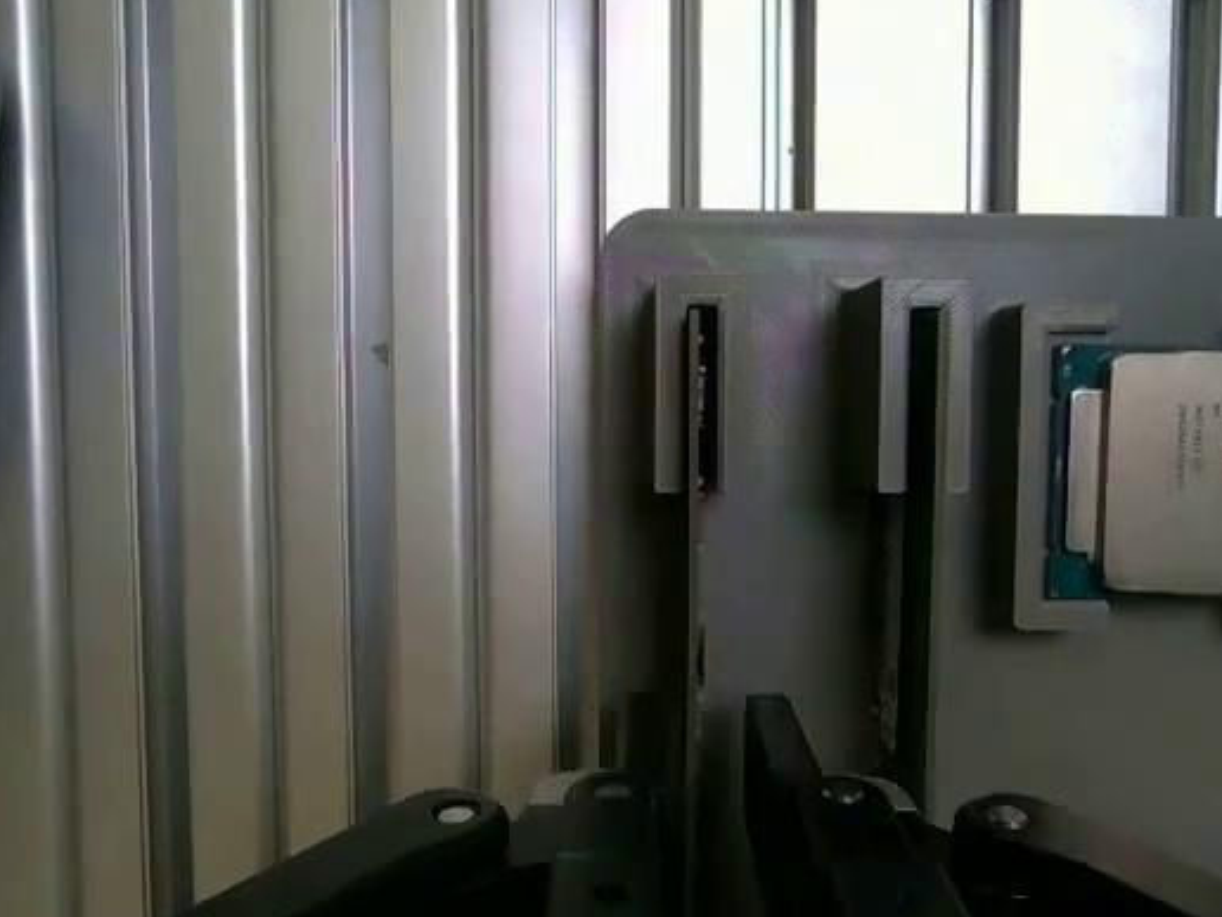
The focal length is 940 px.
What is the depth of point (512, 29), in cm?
17.8
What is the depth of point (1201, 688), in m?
0.18
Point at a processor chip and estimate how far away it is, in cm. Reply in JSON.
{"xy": [1208, 427], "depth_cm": 16.1}
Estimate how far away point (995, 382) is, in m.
0.17
